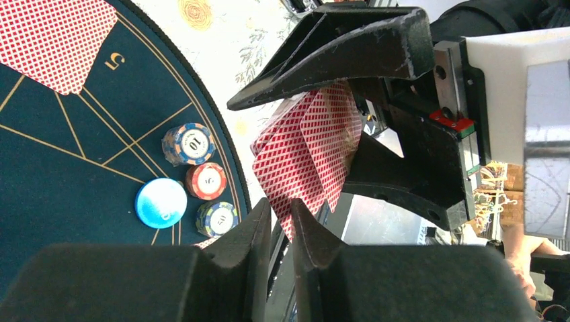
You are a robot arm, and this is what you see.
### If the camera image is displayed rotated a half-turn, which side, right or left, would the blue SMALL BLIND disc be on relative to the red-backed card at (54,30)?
Left.

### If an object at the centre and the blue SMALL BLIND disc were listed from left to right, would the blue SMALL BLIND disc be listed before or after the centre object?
Before.

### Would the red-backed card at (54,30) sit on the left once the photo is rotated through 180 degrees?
No.

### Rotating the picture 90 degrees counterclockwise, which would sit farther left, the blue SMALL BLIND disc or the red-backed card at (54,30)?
The red-backed card.

